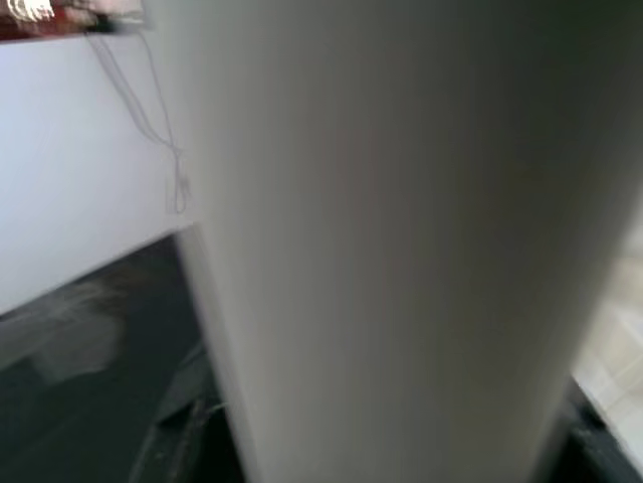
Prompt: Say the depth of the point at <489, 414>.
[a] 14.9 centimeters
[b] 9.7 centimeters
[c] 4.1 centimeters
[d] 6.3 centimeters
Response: d

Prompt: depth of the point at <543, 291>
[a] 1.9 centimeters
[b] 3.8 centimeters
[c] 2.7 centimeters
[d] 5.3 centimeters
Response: d

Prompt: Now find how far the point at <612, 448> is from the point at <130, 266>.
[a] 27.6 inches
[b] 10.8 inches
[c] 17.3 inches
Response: c

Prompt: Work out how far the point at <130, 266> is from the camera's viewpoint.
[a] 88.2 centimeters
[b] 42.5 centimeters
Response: b

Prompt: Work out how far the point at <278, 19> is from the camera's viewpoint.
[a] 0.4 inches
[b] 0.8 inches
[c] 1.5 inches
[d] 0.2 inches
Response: c

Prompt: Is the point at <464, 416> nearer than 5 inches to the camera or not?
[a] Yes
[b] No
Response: a

